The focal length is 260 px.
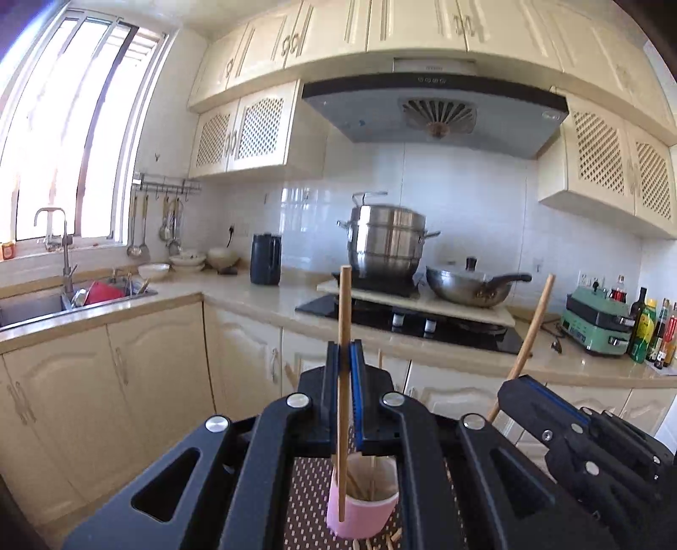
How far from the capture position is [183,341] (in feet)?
2.878

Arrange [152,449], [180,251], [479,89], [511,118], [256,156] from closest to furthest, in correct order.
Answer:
[479,89] < [511,118] < [152,449] < [256,156] < [180,251]

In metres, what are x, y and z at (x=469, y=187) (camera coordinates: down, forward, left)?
(-0.434, 1.027, -0.582)

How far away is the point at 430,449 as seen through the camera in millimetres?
55

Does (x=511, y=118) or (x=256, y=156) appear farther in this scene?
(x=256, y=156)

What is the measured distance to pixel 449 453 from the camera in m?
0.061

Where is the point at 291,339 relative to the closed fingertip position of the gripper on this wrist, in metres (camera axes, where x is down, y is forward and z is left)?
(0.142, 0.668, 0.156)

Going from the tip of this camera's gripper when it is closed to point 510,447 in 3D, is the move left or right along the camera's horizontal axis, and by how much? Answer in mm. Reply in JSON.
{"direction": "right", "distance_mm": 47}

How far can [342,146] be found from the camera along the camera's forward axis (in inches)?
48.38

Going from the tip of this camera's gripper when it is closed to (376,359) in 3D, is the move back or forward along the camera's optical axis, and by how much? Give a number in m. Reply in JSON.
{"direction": "forward", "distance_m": 0.559}

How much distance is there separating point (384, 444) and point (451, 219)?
1180mm

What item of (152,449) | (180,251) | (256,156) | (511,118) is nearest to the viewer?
(511,118)

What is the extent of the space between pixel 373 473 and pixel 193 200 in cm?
164.1

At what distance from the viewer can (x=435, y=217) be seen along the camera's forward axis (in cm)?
111.5

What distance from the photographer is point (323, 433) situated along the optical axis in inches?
2.62

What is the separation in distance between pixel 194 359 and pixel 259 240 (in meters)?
0.596

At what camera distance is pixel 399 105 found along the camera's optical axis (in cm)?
76.5

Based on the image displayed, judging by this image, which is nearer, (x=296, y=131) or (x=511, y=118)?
(x=511, y=118)

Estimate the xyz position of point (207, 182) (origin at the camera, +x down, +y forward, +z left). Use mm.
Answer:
(-637, 1406, 849)

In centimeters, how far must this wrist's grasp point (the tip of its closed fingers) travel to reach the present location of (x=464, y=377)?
60.9

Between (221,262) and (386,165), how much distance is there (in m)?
1.041

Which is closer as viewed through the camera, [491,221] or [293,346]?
[293,346]

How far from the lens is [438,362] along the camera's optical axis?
619 millimetres

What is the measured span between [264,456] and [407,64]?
1107mm

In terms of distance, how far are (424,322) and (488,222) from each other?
0.586 meters

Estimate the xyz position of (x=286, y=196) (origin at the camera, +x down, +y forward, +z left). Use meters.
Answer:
(-0.498, 1.412, 0.314)

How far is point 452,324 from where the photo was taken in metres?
0.841
